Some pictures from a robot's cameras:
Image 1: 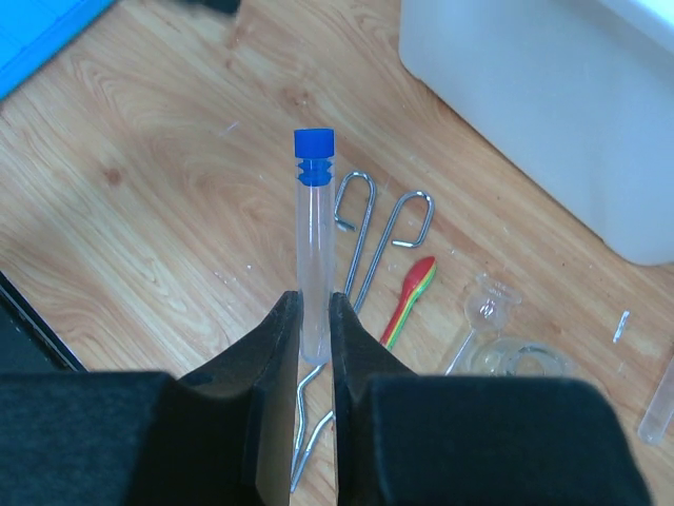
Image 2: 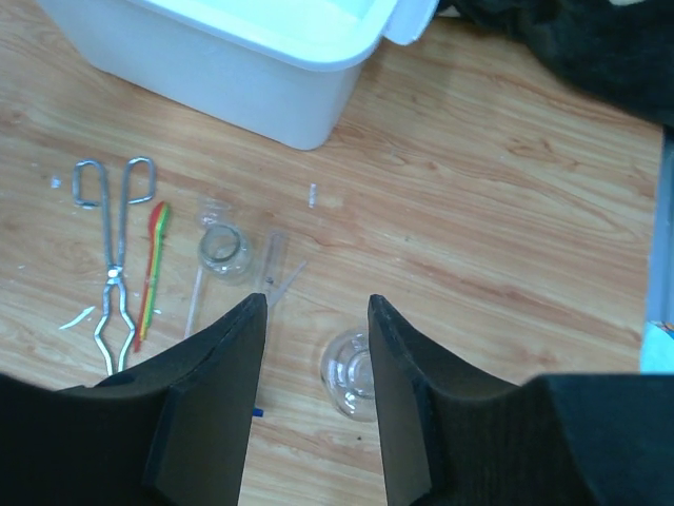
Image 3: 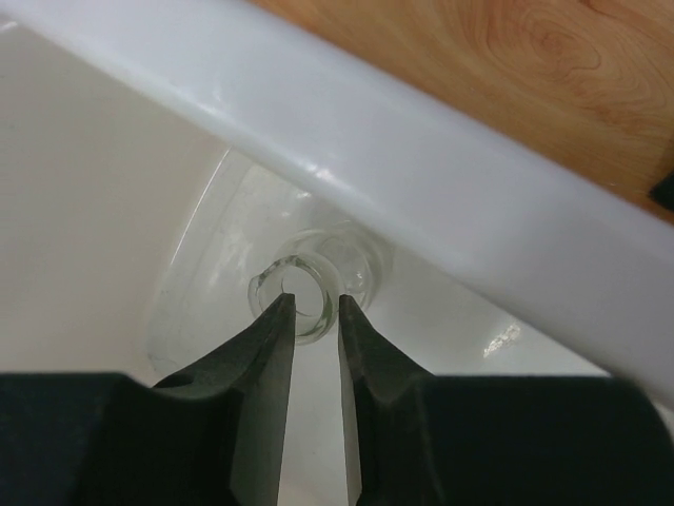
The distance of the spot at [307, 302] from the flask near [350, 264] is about 2.1 inches.
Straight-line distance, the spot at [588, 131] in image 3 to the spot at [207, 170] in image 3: 7.7 inches.
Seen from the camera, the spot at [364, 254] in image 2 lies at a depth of 16.4 inches.
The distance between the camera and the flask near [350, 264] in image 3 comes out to 8.1 inches.
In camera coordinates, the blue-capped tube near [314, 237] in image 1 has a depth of 5.3 inches.
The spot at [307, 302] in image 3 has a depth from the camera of 6.3 inches.
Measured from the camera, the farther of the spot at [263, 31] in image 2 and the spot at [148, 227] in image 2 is the spot at [148, 227] in image 2.
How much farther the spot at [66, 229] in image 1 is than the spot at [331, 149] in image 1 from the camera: 8.3 inches.
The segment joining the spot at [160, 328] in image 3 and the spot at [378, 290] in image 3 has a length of 5.8 inches.
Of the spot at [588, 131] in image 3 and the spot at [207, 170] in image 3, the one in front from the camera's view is the spot at [588, 131] in image 3.
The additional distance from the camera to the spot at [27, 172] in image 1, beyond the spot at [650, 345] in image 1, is 2.0 inches.
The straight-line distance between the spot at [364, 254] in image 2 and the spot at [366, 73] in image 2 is 8.3 inches.
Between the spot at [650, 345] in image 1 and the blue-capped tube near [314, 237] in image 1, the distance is 11.7 inches.
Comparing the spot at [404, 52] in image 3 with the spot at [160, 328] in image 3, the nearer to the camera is the spot at [404, 52] in image 3.
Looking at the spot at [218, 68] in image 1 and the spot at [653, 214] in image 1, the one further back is the spot at [218, 68] in image 1.
